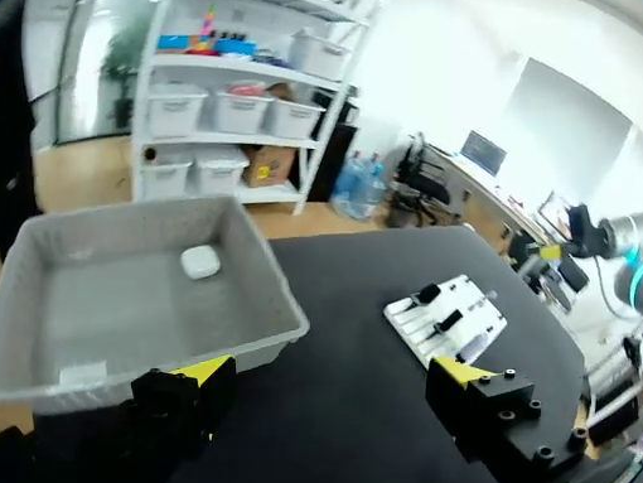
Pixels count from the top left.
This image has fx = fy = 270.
From where this photo was taken, how far away is the surface at (271, 111), in metres?
1.42
When you look at this picture and think about how far things are from the camera, which would you say is nearer, the surface at (540, 124) or the surface at (168, 150)?
surface at (168, 150)
Judge whether the white case located at (201, 261) lies more than 0.26m away from the camera. (Y/N)
Y
